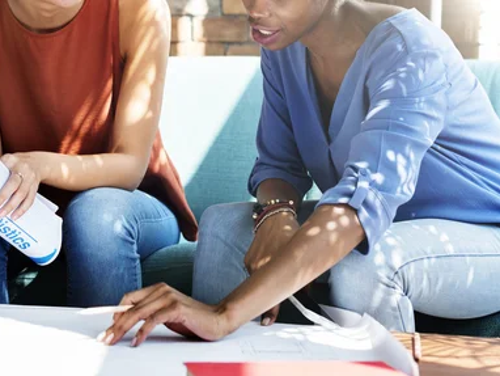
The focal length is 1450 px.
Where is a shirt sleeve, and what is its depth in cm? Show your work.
Position in the image: (392, 140)
Edges: (357, 248), (426, 51)
Size in pixels = sqrt((426 - 357)**2 + (248 - 51)**2) = 209 px
Physical size ~ 35.0 cm
Depth = focal length * physical size / size in pixels = 1450 * 35.0 / 209 = 242.8 cm
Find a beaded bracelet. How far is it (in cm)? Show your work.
Position in the image: (271, 215)
Edges: (253, 227), (292, 208)
Size in pixels = sqrt((292 - 253)**2 + (227 - 208)**2) = 43 px
Physical size ~ 7.9 cm
Depth = focal length * physical size / size in pixels = 1450 * 7.9 / 43 = 266.4 cm
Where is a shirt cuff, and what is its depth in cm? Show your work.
Position in the image: (363, 206)
Edges: (344, 177), (380, 237)
Size in pixels = sqrt((380 - 344)**2 + (237 - 177)**2) = 70 px
Physical size ~ 11.4 cm
Depth = focal length * physical size / size in pixels = 1450 * 11.4 / 70 = 236.1 cm
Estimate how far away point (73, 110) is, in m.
2.96
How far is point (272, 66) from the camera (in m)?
2.82
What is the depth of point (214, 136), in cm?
352.7
